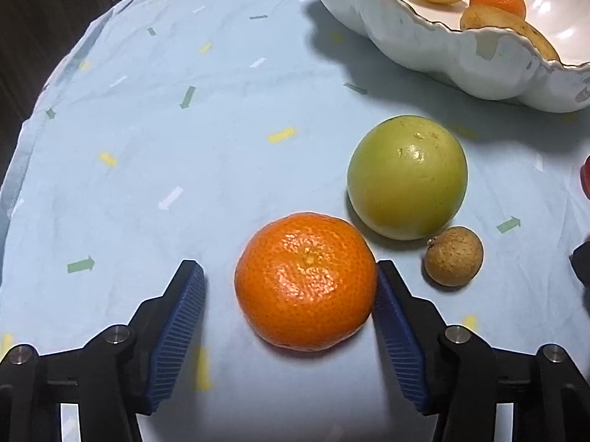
Which side of the orange at pixel 305,282, left or right in the camera view, faces away from the green fruit at pixel 407,176?
Answer:
left
If the screen darkens row by row starting at the top, which of the orange at pixel 305,282 or the green fruit at pixel 407,176 goes dark first?
Answer:
the green fruit
To stack the green fruit at pixel 407,176 on top of the orange at pixel 305,282, which way across the picture must the green fruit at pixel 407,176 be moved, right or left?
Answer:
left
